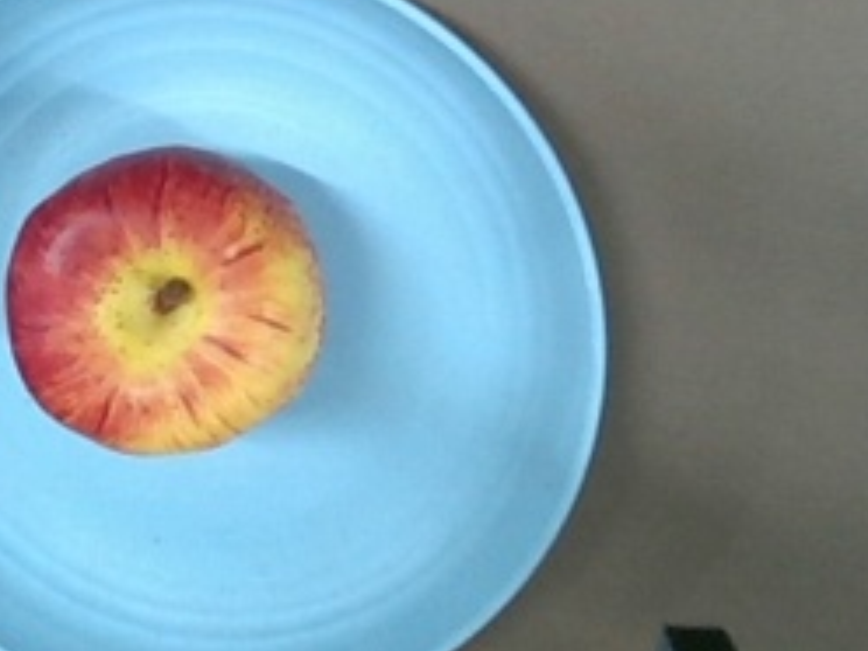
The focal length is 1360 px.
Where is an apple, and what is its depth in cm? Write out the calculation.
Position in the image: (166, 281)
Endpoints: (8, 301), (320, 301)
Size in pixels = 320 − 8 = 312 px
True size ≈ 6.7 cm
Distance from the camera = focal length × true size / size in pixels = 1360 × 6.7 / 312 = 29.2 cm
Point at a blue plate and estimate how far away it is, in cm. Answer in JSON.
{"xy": [257, 579], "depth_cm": 35.7}
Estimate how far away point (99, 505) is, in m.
0.36
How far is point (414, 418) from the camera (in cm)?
34.8
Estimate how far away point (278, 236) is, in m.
0.30
